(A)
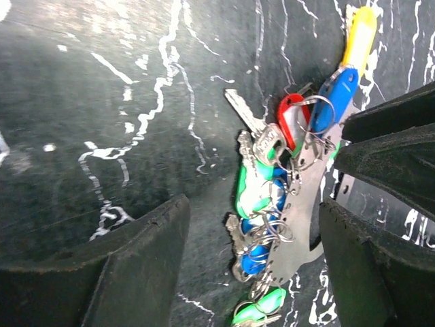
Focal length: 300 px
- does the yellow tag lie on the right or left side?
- Right
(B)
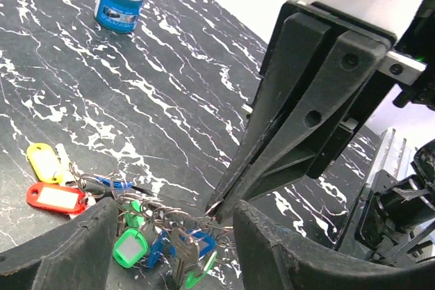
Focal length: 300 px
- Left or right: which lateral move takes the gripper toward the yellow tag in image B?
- Left
